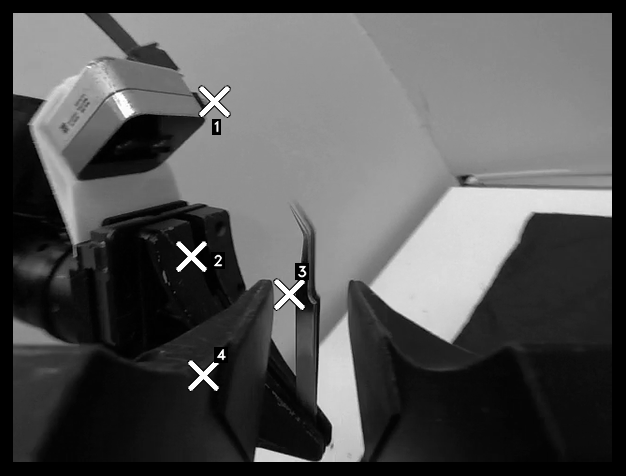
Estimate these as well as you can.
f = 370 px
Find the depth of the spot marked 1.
52.5 cm
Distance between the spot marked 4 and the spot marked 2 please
10.2 cm
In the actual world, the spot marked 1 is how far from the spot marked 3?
32.3 cm
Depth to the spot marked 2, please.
15.7 cm
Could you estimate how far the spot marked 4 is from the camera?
6.2 cm
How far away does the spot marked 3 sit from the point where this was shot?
62.3 cm
